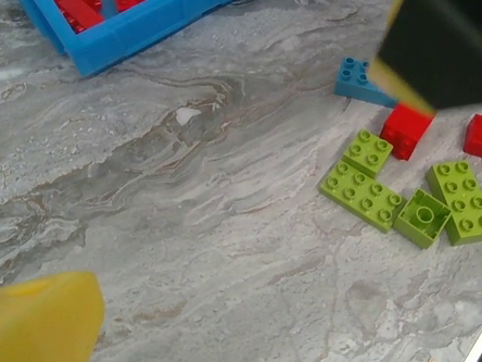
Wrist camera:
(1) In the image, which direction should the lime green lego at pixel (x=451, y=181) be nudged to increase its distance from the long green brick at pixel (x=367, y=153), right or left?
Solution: right
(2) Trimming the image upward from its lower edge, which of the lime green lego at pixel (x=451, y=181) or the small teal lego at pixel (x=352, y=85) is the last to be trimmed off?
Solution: the small teal lego
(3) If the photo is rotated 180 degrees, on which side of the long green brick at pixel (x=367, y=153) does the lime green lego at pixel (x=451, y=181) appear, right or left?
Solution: left
